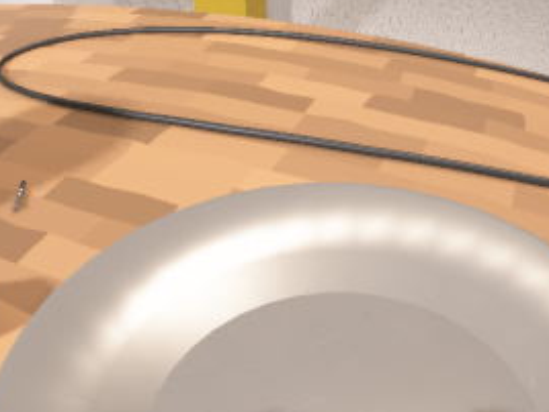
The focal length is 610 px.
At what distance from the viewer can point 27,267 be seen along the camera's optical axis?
0.258 metres

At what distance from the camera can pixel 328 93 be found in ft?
1.278

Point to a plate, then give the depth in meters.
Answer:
(334, 351), 0.213 meters

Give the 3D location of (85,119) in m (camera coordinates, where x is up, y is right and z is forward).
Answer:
(0.056, -0.116, 0.369)

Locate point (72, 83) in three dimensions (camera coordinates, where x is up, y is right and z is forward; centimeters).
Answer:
(9.1, -14.1, 41.7)

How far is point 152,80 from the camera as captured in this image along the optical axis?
411mm

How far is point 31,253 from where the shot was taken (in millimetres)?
266

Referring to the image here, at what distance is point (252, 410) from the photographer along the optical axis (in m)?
0.193

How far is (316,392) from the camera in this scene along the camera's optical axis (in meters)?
0.199

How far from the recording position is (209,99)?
15.12 inches

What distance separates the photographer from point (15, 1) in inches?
80.90
